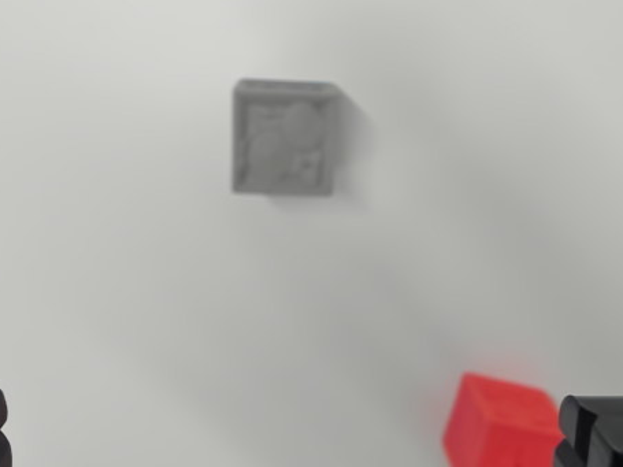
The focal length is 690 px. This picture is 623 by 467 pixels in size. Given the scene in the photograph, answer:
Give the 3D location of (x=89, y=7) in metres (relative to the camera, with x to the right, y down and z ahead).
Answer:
(-0.123, -0.126, 0.384)

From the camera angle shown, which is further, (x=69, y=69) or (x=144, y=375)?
(x=144, y=375)

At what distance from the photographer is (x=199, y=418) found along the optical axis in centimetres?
45.8

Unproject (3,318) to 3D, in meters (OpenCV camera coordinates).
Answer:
(-0.194, 0.053, 0.436)

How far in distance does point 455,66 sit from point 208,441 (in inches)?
11.27

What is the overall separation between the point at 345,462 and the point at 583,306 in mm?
186

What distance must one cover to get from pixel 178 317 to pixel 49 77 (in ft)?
0.532

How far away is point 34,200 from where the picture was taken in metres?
0.414

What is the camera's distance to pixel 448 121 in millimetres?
407

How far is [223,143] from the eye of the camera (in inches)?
16.04

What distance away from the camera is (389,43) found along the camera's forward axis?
39.4 cm

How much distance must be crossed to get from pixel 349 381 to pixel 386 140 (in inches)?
6.25

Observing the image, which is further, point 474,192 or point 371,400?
point 371,400

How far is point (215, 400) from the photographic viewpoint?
1.493 feet

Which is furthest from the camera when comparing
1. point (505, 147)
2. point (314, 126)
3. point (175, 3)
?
point (505, 147)

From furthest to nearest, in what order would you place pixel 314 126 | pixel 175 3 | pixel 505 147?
1. pixel 505 147
2. pixel 175 3
3. pixel 314 126

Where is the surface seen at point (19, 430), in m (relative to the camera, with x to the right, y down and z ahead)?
(-0.193, 0.130, 0.458)

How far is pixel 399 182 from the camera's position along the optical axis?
41.6 centimetres

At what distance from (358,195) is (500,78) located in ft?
0.345

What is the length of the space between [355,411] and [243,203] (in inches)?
6.23

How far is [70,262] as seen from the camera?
1.397 feet

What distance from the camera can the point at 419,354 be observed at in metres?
0.449

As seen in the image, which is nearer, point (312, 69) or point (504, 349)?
point (312, 69)
